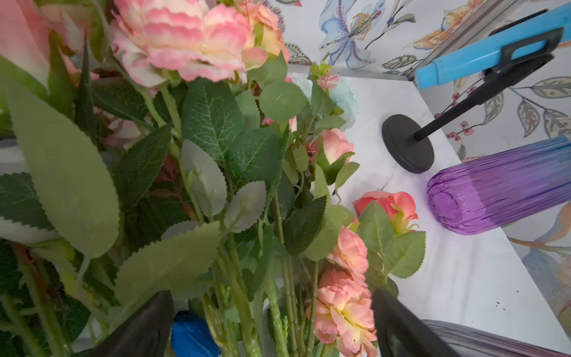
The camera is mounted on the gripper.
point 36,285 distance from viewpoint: 12cm
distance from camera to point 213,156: 12cm
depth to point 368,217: 27cm
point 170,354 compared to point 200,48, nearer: point 200,48
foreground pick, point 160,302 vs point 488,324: point 160,302
